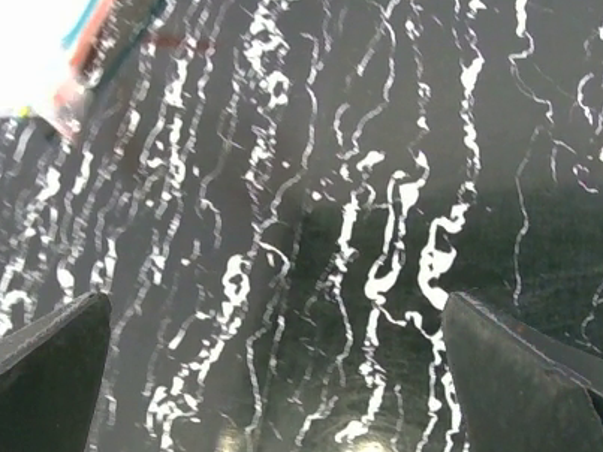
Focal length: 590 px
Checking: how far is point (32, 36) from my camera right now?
78.4 centimeters
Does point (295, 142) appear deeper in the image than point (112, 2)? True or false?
false
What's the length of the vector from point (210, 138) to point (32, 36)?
38.4 centimeters
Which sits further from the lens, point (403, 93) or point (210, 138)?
point (210, 138)
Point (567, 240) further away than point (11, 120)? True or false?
false
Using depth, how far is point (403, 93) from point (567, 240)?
18.4 centimeters
